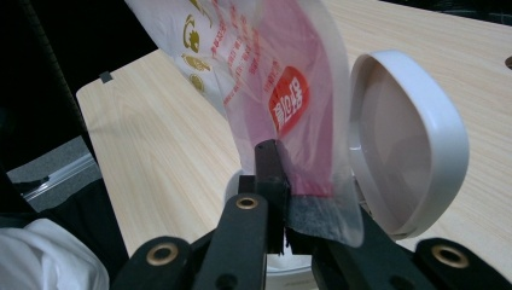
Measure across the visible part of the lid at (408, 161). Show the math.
True size ≈ 7.2 cm
Edges: (408, 57), (408, 236)
Size in pixels = 236 − 57 = 179 px
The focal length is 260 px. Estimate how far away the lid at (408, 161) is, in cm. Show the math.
Depth = focal length × true size / size in pixels = 260 × 7.2 / 179 = 10.5 cm
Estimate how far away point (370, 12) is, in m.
0.499
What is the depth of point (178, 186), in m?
0.317
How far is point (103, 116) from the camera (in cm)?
45.0
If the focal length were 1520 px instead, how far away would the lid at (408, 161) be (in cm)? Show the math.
Depth = focal length × true size / size in pixels = 1520 × 7.2 / 179 = 61.1 cm
